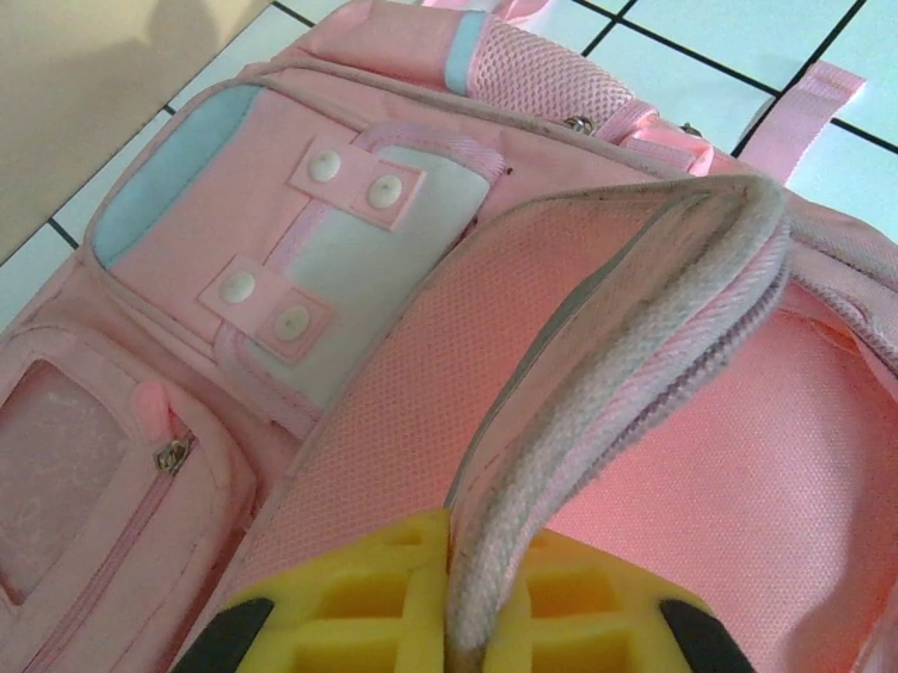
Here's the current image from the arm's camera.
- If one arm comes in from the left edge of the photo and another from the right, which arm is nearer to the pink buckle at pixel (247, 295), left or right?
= left
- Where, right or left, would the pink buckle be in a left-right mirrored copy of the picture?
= right
